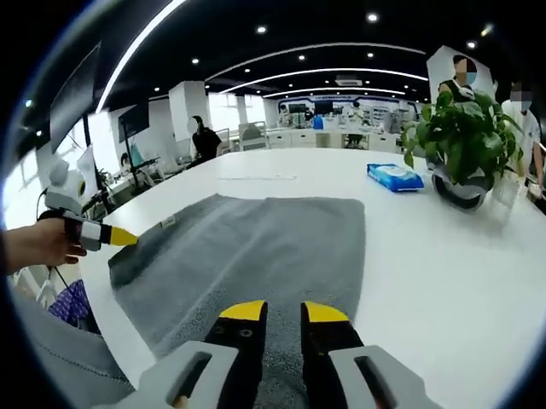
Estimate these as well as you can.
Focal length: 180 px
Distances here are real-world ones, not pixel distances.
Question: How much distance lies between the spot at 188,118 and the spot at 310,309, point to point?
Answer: 4.028m.

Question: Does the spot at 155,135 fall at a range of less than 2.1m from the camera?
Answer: No.

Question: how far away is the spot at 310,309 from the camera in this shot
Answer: 0.094m.

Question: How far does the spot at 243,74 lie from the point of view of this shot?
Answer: 3.585m.

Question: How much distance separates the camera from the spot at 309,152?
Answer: 0.900m.

